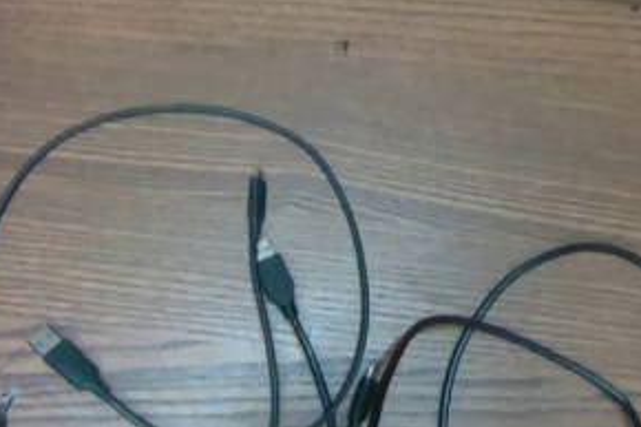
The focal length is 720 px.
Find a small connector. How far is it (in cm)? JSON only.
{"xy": [71, 363], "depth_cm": 37.7}
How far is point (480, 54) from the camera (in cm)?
46.8
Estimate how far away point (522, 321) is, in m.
0.409
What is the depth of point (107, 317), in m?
0.391
